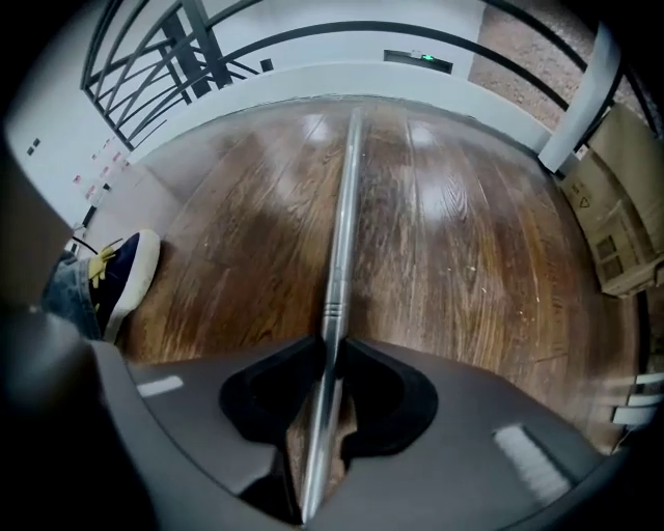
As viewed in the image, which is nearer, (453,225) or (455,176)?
(453,225)

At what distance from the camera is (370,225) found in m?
0.13

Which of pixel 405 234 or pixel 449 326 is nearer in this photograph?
pixel 449 326

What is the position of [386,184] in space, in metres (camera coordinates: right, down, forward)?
(0.055, -0.077, 0.142)

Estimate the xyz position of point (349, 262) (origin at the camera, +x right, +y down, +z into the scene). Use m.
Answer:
(0.014, 0.001, 0.121)

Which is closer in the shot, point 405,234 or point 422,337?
point 422,337

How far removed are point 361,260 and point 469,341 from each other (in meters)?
0.10

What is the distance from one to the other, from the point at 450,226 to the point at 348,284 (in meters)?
0.10

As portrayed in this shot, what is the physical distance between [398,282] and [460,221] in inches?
3.53

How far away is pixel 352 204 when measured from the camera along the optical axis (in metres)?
0.14

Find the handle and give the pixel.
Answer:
[342, 208]

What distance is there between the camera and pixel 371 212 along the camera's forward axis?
0.14 metres

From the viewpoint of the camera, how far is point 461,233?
11.3 centimetres

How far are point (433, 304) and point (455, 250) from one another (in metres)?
0.05

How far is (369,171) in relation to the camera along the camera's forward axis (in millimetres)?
153

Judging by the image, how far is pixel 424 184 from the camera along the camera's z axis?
0.14 m

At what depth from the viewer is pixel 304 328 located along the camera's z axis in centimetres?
10.8

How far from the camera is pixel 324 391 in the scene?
0.09 meters
